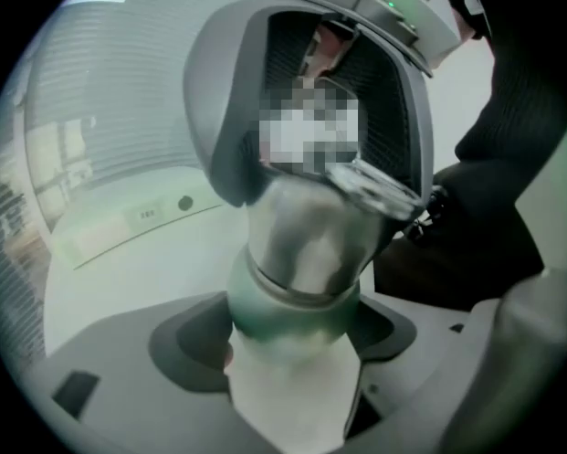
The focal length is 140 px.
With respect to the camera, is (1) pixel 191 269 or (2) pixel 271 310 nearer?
(2) pixel 271 310

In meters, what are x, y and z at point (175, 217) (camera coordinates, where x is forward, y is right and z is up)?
(0.214, -0.195, 0.016)

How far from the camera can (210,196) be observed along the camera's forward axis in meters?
0.262

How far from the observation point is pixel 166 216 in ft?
0.651

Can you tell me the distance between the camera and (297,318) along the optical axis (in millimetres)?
64

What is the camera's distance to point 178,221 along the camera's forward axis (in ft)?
0.714

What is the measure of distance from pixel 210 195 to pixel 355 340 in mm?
313

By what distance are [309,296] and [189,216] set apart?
264mm

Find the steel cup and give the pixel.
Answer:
(305,258)

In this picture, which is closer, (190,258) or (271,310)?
(271,310)

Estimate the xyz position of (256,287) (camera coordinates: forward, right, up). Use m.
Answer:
(0.069, -0.015, -0.032)

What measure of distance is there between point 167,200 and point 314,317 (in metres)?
0.261

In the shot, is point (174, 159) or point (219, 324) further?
point (174, 159)

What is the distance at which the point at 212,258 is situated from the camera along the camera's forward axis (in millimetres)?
175

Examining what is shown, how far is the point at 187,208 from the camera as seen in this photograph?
228 millimetres

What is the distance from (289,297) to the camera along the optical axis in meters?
0.064

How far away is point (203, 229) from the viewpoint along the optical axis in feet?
0.712
